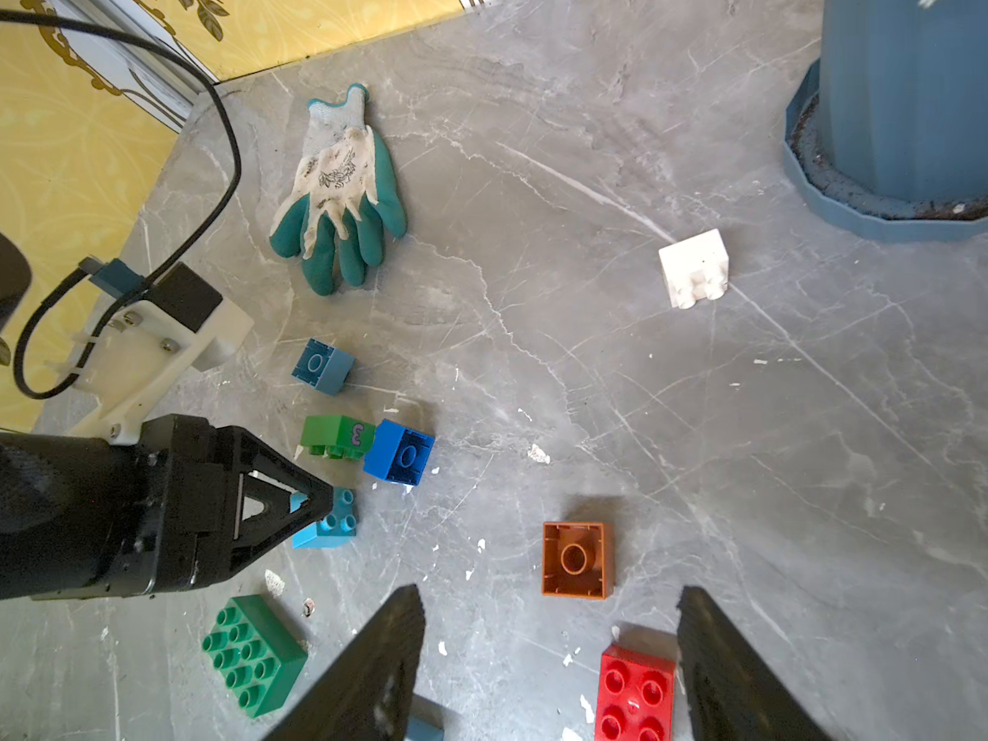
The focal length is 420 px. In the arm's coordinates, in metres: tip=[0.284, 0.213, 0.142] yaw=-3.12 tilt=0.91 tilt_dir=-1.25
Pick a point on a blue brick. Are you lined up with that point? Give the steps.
Blue brick: pixel (396, 457)
Where the gripper would land, going straight down: (639, 581)
Offset right in the image ≈ -0.140 m
Offset up in the image ≈ 0.062 m
Image right, in the arm's axes = (cos(yaw), sin(yaw)) = (cos(-3.12), sin(-3.12)) = (-1.000, -0.022)
Image up, in the arm's axes = (-sin(yaw), cos(yaw)) = (0.022, -1.000)
Move = offset right × image right + offset up × image up = -0.140 × (-1.000, -0.022) + 0.062 × (0.022, -1.000) = (0.141, -0.059) m
Target = tip + move = (0.284, 0.213) + (0.141, -0.059) = (0.425, 0.154) m
Length of the move = √(0.141² + (-0.059)²) = 0.153 m
Lined up (within 0.02 m)? 0.153 ≥ 0.02, so no
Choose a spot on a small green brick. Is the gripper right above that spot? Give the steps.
Small green brick: pixel (255, 654)
Where the gripper would land, going straight down: (639, 581)
Offset right in the image ≈ -0.229 m
Offset up in the image ≈ -0.043 m
Image right, in the arm's axes = (cos(yaw), sin(yaw)) = (cos(-3.12), sin(-3.12)) = (-1.000, -0.022)
Image up, in the arm's axes = (-sin(yaw), cos(yaw)) = (0.022, -1.000)
Move = offset right × image right + offset up × image up = -0.229 × (-1.000, -0.022) + (-0.043) × (0.022, -1.000) = (0.228, 0.048) m
Target = tip + move = (0.284, 0.213) + (0.228, 0.048) = (0.512, 0.261) m
Length of the move = √(0.228² + 0.048²) = 0.233 m
Lined up (within 0.02 m)? 0.233 ≥ 0.02, so no
